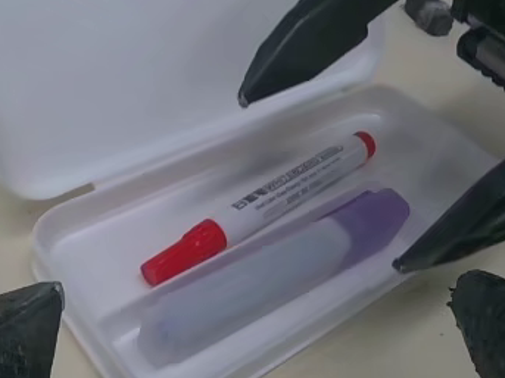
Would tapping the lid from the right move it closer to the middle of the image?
no
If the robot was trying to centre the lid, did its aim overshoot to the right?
yes
